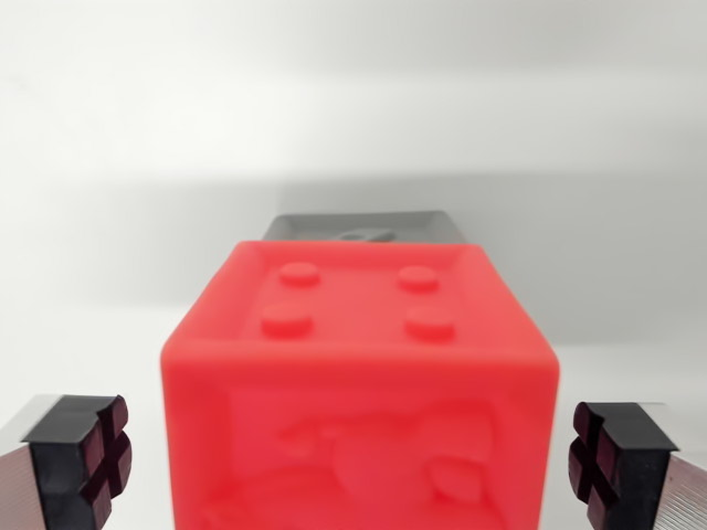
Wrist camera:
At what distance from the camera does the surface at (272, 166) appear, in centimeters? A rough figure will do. Around 17 cm.
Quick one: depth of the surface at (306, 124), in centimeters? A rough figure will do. Around 17 cm.
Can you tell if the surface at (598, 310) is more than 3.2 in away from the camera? Yes.
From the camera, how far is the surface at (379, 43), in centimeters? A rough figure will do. Around 16 cm.
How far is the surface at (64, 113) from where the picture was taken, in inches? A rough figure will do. Around 7 in.
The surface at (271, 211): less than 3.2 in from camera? No.
